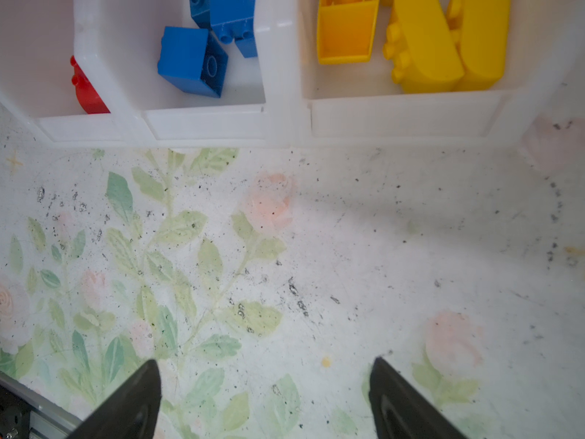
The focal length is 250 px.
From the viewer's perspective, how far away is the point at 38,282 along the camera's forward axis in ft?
0.894

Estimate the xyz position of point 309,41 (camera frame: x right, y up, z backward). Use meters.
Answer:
(0.008, 0.093, -0.143)

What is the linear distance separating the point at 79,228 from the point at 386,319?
12.80 inches

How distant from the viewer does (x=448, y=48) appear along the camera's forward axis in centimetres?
14.6

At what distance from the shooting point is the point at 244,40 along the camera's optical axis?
0.577ft

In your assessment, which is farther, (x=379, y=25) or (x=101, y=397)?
(x=101, y=397)

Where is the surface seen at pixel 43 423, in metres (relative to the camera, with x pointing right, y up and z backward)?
(-0.343, -0.261, -0.291)

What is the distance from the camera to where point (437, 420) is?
0.068 meters

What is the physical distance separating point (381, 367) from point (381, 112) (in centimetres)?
11.8

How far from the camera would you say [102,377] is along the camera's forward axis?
0.257 m

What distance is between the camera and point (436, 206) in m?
0.183

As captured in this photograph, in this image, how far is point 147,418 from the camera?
0.248 ft

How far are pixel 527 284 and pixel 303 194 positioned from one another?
155 mm

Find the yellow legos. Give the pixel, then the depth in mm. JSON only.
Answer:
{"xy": [421, 49], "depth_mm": 147}

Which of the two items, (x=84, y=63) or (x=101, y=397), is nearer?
(x=84, y=63)

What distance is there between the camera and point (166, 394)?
0.238 m

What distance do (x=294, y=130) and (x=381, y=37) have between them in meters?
0.087

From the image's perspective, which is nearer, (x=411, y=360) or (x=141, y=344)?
(x=411, y=360)
